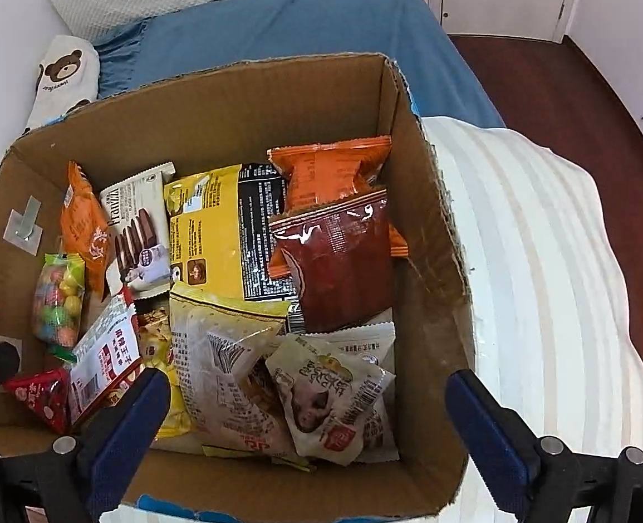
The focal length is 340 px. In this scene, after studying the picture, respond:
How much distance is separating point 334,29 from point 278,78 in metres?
1.002

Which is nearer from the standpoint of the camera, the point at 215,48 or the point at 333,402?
the point at 333,402

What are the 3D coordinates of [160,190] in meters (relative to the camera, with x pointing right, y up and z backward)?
(-0.142, 0.063, -0.276)

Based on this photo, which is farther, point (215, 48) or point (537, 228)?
point (215, 48)

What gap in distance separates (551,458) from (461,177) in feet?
0.933

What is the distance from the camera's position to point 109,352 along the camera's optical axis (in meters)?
0.222

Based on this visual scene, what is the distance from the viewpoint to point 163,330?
9.37 inches

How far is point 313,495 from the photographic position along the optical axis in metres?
0.149

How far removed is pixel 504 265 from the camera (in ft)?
0.873

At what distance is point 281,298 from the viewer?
0.224 m

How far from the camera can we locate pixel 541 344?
24.1cm

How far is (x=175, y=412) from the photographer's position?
224 millimetres

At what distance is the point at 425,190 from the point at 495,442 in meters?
0.140

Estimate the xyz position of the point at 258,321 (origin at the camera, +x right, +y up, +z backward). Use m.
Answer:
(-0.035, -0.033, -0.190)

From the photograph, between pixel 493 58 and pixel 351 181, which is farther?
pixel 493 58

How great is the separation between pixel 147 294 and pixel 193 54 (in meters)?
1.158

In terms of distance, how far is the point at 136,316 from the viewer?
22.6 cm

